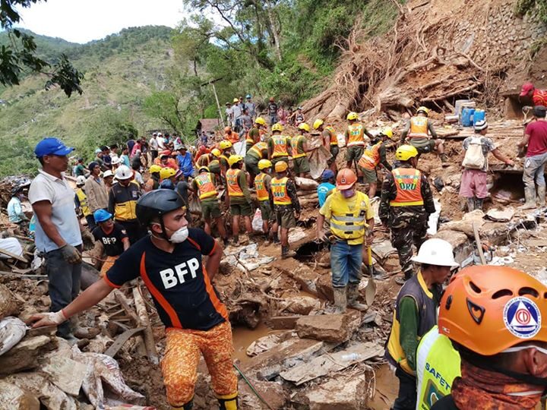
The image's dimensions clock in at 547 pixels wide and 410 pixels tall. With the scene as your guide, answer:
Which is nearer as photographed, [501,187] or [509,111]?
[501,187]

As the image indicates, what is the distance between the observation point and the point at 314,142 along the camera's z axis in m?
10.6

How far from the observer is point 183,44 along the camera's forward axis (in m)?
30.5

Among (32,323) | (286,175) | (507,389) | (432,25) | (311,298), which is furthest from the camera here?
(432,25)

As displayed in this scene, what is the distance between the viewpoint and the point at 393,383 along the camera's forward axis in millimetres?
3885

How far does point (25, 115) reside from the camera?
6494 cm

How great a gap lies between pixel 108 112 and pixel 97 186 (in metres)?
35.6

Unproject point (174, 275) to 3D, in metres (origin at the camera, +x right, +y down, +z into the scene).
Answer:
(-0.69, 0.49, 2.55)

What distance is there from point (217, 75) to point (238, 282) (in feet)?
90.8

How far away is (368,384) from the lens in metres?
3.77

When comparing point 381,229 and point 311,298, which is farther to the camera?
point 381,229

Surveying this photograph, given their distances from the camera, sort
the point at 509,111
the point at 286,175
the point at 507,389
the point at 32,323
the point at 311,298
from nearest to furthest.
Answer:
1. the point at 507,389
2. the point at 32,323
3. the point at 311,298
4. the point at 286,175
5. the point at 509,111

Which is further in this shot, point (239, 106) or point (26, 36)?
point (239, 106)

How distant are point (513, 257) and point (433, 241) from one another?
395 centimetres

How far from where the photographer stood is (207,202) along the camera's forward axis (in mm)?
8305

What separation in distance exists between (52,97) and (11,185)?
2581 inches

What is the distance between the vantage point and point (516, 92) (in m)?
9.84

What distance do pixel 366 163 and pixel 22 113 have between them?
247ft

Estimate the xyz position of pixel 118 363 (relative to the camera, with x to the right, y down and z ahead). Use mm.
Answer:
(-1459, 1495, 3459)

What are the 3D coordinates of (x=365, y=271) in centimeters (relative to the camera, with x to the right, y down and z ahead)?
(154, 111, 613)

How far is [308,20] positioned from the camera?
2169 centimetres

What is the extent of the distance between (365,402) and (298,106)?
52.9ft

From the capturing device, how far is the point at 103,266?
5.93m
